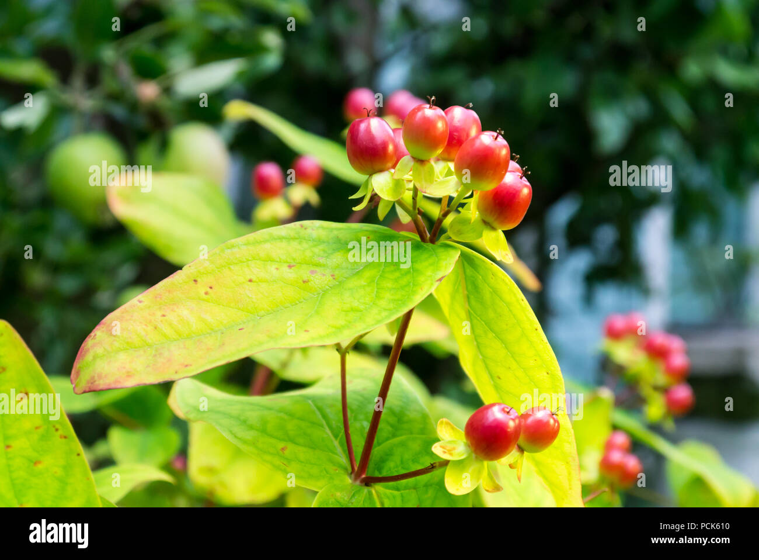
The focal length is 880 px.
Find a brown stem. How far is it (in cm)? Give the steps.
Location: (383, 396)
Edges: (357, 481), (409, 309)
Apparent size = √((409 − 357)² + (481 − 309)²) = 180 px
True size ≈ 4.0 cm
Depth = focal length × true size ÷ apparent size = 880 × 4.0 ÷ 180 = 19.6 cm
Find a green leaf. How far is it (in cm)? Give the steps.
Location: (260, 304)
Edges: (77, 355), (457, 249)
Apparent size = √((457 − 77)² + (355 − 249)²) = 395 px
True size ≈ 8.0 cm
Depth = focal length × true size ÷ apparent size = 880 × 8.0 ÷ 395 = 17.8 cm
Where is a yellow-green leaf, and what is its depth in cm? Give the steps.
Location: (510, 358)
Edges: (462, 248), (581, 504)
Apparent size = √((581 − 462)² + (504 − 248)²) = 282 px
True size ≈ 6.3 cm
Depth = focal length × true size ÷ apparent size = 880 × 6.3 ÷ 282 = 19.7 cm
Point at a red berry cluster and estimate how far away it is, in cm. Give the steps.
Location: (439, 144)
Edges: (343, 105), (531, 193)
Apparent size = √((531 − 343)² + (193 − 105)²) = 208 px
True size ≈ 4.5 cm
Depth = focal length × true size ÷ apparent size = 880 × 4.5 ÷ 208 = 19.0 cm
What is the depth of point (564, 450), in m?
0.195
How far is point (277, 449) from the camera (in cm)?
20.8
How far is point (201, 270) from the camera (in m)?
0.183
